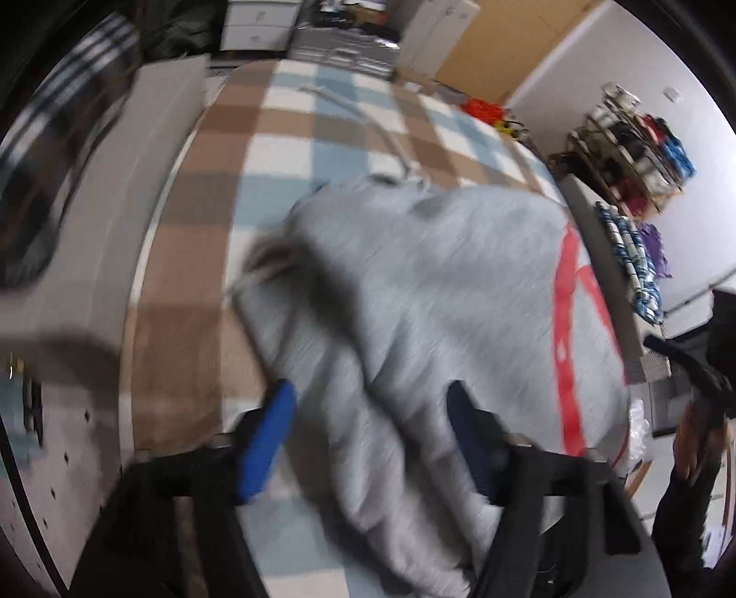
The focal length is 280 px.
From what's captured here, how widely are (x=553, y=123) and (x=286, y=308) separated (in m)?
2.279

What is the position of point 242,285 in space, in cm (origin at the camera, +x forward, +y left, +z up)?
(18.3, 8.4, 2.1)

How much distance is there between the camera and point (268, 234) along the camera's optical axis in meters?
0.204

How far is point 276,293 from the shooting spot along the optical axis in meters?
0.187

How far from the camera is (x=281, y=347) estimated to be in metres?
0.177

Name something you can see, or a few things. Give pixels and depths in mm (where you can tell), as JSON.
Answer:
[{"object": "orange bag", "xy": [481, 110], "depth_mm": 1385}, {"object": "grey sweatshirt", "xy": [427, 285]}]

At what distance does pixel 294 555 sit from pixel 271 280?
19.6 cm

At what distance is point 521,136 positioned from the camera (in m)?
1.412

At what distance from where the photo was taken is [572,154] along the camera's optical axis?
116.5 centimetres

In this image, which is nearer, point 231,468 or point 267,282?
point 231,468

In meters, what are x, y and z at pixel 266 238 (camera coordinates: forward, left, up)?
(0.202, 0.074, 0.059)

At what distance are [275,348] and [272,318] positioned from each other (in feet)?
0.068

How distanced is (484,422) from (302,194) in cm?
22.2

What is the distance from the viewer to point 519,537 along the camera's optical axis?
40mm

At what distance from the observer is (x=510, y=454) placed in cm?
6.8

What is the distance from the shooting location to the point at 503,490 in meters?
0.061
